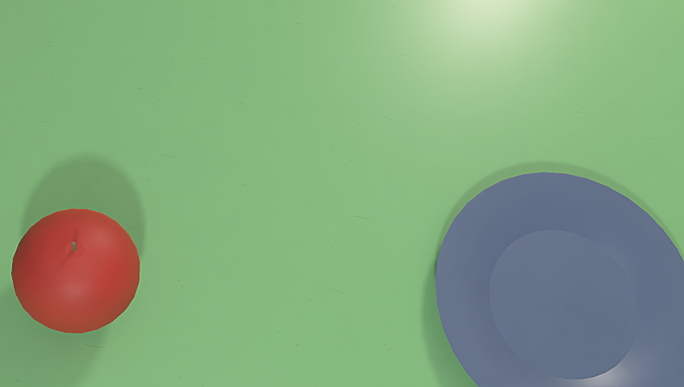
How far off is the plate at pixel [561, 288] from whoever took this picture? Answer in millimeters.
around 786 millimeters
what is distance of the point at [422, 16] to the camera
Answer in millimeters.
around 873 millimeters
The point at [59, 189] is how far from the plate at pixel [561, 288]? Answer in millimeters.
around 381 millimeters
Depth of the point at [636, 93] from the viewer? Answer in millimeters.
around 882 millimeters
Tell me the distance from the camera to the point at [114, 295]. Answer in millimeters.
around 661 millimeters
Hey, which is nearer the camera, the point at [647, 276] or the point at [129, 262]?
the point at [129, 262]
